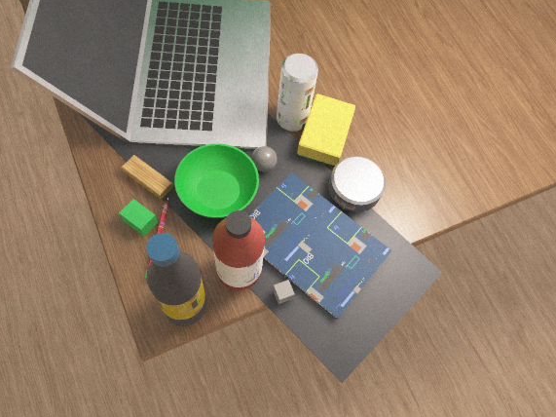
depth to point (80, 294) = 1598 millimetres
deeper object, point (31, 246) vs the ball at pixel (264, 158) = point (31, 246)
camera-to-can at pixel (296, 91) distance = 762 millimetres
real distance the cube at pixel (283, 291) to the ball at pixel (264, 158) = 206 millimetres
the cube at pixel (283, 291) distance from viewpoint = 724 millimetres
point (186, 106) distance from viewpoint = 854 millimetres
